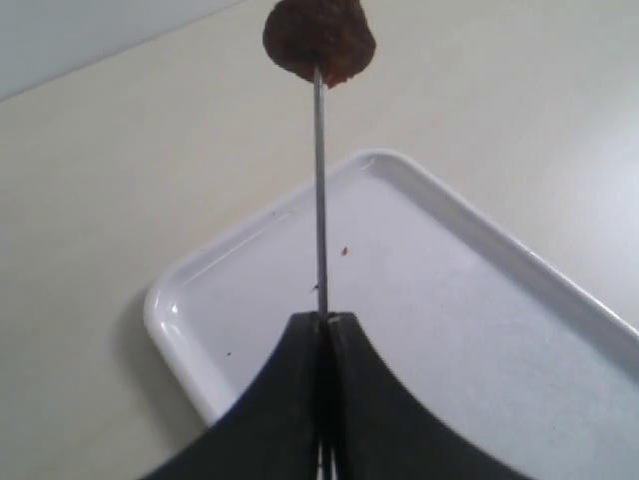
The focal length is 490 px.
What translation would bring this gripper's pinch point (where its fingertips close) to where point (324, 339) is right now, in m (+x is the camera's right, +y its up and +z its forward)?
(0.000, 0.007, -0.018)

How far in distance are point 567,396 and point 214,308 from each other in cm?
18.6

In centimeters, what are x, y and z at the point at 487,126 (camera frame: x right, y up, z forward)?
(12.8, 6.8, 37.0)

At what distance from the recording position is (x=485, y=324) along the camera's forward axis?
0.268m

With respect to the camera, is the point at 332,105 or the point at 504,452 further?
the point at 332,105

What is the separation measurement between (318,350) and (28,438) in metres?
0.204

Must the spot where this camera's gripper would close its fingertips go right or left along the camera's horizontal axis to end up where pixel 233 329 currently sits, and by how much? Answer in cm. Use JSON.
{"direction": "left", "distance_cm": 4.7}

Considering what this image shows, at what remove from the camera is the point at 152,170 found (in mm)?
338

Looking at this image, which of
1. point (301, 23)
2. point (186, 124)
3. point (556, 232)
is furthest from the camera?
point (186, 124)

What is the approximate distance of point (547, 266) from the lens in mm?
285

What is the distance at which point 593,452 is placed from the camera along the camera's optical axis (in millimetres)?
228

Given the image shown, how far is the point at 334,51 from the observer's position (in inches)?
4.56

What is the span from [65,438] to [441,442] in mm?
224

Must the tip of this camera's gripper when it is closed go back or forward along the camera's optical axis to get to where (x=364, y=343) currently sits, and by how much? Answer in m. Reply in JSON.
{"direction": "back", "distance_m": 0.021}

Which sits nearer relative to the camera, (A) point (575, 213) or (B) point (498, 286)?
(B) point (498, 286)

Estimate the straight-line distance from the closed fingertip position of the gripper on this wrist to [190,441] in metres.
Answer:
0.145

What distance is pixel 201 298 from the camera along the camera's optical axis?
27.4cm

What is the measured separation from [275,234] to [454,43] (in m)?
0.259

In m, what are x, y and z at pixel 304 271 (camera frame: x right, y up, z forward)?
(-0.008, -0.031, 0.286)

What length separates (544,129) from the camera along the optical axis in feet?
1.209

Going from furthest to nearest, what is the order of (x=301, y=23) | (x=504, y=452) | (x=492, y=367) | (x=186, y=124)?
(x=186, y=124)
(x=492, y=367)
(x=504, y=452)
(x=301, y=23)

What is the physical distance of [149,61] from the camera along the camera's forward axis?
1.366 ft

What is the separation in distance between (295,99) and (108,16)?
0.544 feet

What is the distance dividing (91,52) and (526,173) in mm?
354

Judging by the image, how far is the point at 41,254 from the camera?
0.294 metres

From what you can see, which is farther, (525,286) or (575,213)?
(575,213)

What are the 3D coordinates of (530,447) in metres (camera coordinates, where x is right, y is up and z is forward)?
(0.099, -0.106, 0.229)
